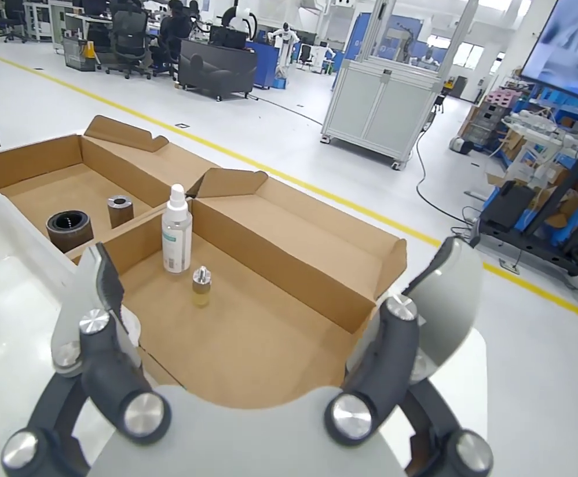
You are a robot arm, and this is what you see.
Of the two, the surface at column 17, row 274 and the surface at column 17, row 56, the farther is the surface at column 17, row 56.
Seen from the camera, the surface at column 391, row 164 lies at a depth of 10.4 ft.
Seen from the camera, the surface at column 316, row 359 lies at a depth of 1.2 ft.
